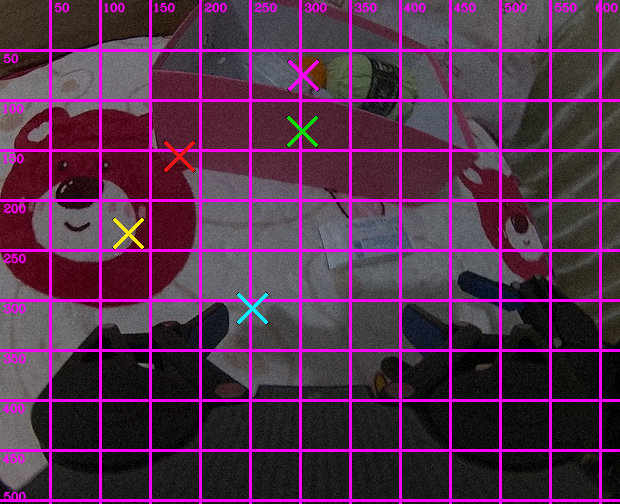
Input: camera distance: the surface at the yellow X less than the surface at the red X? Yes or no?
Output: Yes
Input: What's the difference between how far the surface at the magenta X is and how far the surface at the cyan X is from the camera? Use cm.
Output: Approximately 10.2 cm
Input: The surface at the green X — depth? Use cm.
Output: Approximately 21.3 cm
